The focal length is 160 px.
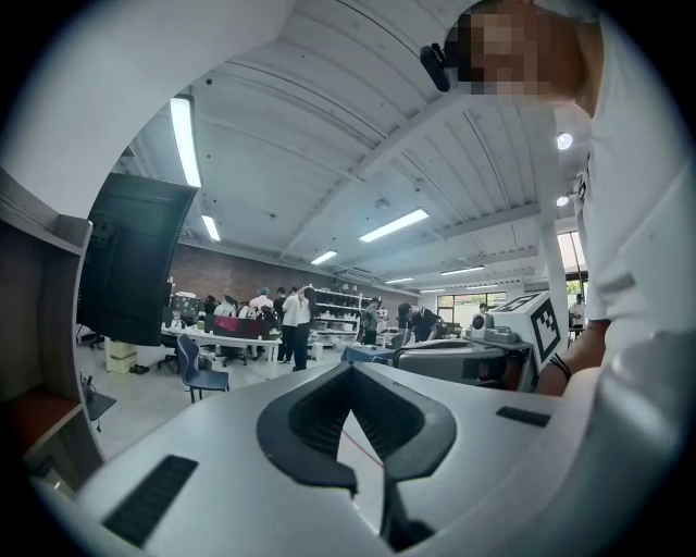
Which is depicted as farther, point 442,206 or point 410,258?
point 410,258

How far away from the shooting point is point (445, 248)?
358.2 cm

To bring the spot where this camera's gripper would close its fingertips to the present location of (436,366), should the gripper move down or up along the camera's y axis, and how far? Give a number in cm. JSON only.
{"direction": "down", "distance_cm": 2.6}

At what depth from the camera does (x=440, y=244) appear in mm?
3391

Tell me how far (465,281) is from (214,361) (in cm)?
669.4

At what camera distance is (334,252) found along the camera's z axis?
3.729 metres

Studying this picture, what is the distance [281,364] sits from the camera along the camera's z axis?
10.453ft

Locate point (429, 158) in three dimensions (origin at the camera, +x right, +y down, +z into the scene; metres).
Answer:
(0.915, -1.364, 1.469)

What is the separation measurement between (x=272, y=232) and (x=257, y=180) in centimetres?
174.1

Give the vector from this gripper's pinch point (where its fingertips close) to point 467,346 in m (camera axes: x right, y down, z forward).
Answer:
(0.132, 0.024, 0.048)

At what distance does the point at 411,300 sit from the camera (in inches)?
220.64

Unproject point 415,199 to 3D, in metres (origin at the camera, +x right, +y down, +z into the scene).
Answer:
(1.032, -1.207, 2.206)

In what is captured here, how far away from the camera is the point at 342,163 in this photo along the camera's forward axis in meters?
1.724

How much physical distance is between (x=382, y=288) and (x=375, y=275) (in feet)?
1.588

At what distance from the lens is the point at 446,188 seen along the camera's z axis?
6.104ft

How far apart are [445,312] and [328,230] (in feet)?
14.414

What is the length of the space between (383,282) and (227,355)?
182.54 inches

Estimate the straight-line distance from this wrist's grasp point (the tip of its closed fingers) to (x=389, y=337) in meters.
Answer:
4.486

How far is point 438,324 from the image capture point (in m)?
2.319

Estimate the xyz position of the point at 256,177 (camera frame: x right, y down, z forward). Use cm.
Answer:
(-129.9, -146.1, 193.8)

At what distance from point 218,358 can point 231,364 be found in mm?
410

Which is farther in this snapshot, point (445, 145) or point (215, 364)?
point (215, 364)

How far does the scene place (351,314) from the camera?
17.488 ft

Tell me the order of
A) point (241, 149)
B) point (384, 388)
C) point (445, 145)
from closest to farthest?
point (384, 388), point (445, 145), point (241, 149)

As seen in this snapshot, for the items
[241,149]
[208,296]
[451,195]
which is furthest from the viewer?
[208,296]

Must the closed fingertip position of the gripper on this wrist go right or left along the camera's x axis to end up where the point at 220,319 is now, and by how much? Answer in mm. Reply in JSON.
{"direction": "left", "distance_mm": 1556}
